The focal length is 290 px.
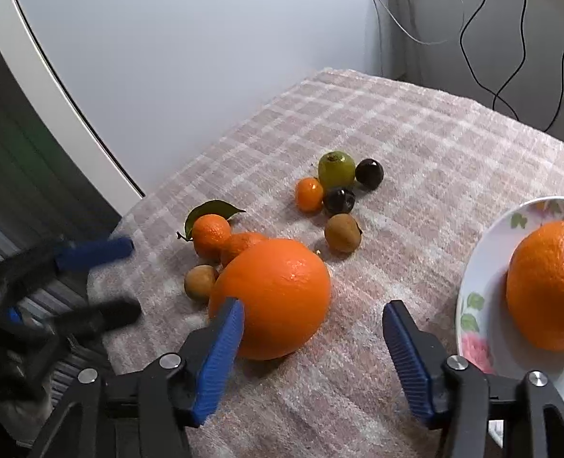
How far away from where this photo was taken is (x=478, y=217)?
18.5 cm

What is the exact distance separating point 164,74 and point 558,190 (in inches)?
17.26

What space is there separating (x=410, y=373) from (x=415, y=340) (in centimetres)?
1.1

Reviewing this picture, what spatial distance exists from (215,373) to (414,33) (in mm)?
698

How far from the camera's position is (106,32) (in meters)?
0.230

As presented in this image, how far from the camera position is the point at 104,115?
284 millimetres

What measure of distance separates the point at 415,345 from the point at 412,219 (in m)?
0.145

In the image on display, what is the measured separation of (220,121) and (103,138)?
6.49 inches

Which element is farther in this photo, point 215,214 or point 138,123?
point 138,123

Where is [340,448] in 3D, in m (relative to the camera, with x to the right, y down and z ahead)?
(0.029, 0.122, 0.127)

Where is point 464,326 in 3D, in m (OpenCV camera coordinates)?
(0.090, 0.049, 0.120)

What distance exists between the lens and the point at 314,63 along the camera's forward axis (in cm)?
43.4

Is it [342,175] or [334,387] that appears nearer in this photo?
[334,387]

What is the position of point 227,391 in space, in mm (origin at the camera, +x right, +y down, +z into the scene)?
(-38, 106, 169)

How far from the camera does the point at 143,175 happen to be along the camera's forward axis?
1.171 ft

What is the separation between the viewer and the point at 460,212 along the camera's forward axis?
0.635 ft

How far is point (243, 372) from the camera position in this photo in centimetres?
17.5

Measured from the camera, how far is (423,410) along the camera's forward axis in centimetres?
6.0

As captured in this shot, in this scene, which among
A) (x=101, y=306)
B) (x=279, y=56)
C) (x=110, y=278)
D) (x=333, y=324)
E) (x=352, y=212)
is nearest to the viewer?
(x=101, y=306)

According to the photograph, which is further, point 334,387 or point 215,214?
point 215,214

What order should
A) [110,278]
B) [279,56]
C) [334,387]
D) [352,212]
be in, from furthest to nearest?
[279,56] → [110,278] → [352,212] → [334,387]

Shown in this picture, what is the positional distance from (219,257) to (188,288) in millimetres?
37

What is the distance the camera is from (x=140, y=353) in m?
0.210
